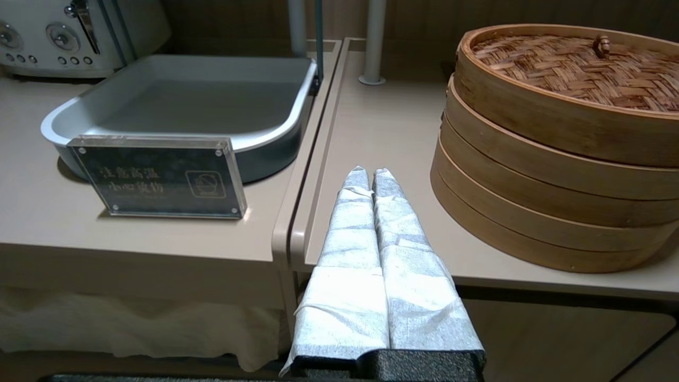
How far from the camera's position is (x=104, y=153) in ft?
1.075

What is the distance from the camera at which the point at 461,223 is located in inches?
14.66

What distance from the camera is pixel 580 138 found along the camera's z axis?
26.0cm

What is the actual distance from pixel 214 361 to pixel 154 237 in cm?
21.2

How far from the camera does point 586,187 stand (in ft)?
0.910

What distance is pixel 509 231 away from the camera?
33.1 centimetres

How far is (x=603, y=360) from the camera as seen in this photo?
15.56 inches

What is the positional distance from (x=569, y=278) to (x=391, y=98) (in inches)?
15.21

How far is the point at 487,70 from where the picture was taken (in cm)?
29.7

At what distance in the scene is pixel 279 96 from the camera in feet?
1.922

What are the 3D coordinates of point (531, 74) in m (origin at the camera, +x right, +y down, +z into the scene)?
(0.167, -0.106, 0.299)

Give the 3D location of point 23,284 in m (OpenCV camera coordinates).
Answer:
(-0.369, 0.104, 0.397)

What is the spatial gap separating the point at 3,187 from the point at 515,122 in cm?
57.4

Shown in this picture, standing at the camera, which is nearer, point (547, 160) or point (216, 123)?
point (547, 160)

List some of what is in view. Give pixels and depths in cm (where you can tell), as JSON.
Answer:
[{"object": "toaster", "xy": [79, 32], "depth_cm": 57.9}, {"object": "acrylic sign", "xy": [159, 178]}]

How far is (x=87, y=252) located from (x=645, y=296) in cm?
54.7

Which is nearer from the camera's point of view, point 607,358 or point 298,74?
point 607,358

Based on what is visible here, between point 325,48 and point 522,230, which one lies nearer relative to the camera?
point 522,230
